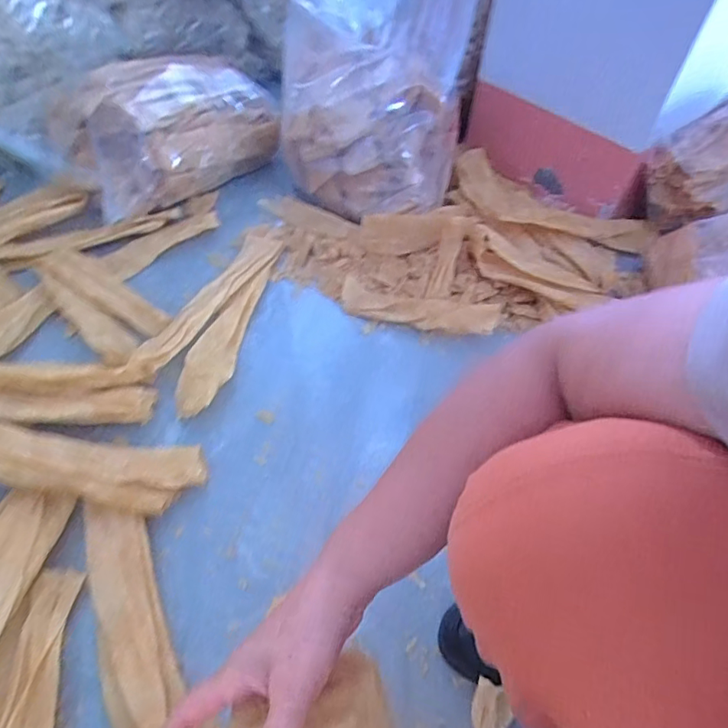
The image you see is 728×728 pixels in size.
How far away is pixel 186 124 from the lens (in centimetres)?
95.7

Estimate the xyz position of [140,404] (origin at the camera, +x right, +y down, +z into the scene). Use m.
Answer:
(-0.330, 0.059, 0.724)

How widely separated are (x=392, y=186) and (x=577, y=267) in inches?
15.28

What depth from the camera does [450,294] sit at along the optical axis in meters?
0.888

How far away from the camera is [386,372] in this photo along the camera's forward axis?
2.632 ft

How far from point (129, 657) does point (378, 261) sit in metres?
0.711

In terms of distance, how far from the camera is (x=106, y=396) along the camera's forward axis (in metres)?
0.719

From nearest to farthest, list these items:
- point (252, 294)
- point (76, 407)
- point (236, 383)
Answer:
point (76, 407) → point (236, 383) → point (252, 294)

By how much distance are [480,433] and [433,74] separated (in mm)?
918

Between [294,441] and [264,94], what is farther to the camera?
[264,94]

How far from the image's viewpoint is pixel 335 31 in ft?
3.050

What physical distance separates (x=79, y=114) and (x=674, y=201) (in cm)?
115.1

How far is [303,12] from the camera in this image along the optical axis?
0.928 metres

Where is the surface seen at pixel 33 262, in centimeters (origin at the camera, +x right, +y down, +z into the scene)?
(-61.4, -18.8, 91.0)

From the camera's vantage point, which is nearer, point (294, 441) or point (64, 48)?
point (294, 441)

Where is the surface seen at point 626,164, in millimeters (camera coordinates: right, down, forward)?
(505, -384, 943)

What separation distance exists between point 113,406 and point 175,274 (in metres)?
0.340

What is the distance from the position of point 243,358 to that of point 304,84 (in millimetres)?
547

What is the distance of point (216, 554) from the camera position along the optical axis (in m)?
0.629

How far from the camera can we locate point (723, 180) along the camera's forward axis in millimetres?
957

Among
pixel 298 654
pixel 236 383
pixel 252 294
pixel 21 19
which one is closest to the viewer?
pixel 298 654

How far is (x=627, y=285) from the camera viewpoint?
935 mm
